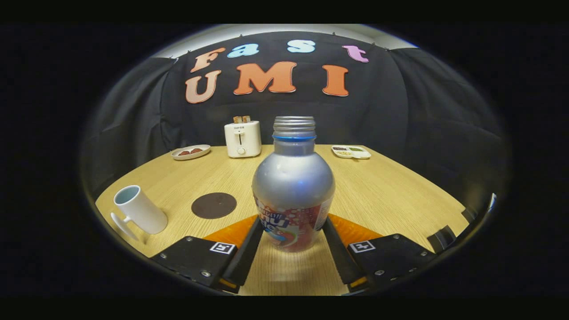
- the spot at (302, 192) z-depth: 95 mm
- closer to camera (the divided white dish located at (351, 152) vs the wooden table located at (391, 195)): the wooden table
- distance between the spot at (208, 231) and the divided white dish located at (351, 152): 512 mm
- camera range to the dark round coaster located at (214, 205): 222 mm
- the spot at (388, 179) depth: 348 mm
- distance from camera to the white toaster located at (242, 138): 454 mm
